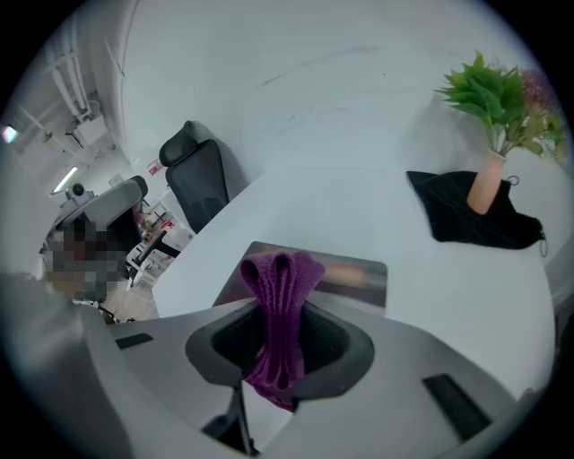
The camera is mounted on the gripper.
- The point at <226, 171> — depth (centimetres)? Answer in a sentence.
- Along the camera's viewing axis, the point at <226, 171> is 67.0cm out.
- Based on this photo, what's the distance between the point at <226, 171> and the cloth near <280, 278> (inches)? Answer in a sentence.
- The distance of the point at <226, 171> from the cloth near <280, 278> is about 29.5in.
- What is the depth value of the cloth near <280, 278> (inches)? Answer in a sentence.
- The range from the camera to the cloth near <280, 278> is 3.6in.
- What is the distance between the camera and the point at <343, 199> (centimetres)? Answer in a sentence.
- The point at <343, 199> is at a depth of 28.4cm.
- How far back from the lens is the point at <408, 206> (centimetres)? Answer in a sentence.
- Relative to the camera, the point at <408, 206> sits at a depth of 21.2cm.
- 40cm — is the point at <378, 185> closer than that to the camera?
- yes
